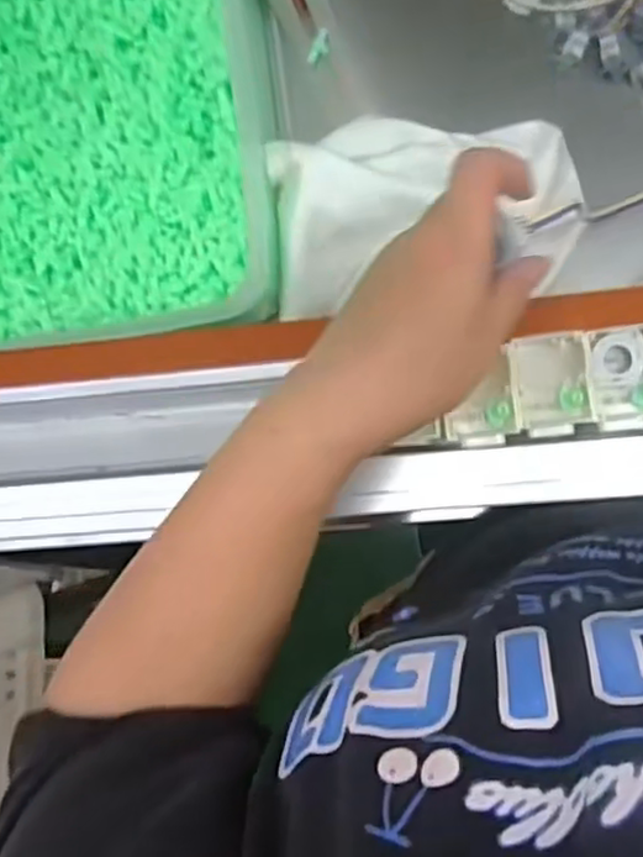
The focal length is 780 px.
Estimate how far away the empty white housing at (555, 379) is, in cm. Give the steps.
Opposite edges: (543, 335), (555, 437)
Real span: about 4.9 cm
Span in pixels = sqrt((555 - 543)^2 + (437 - 335)^2) = 103 px
Depth = focal length * real span / span in pixels = 780 * 4.9 / 103 = 37.1 cm
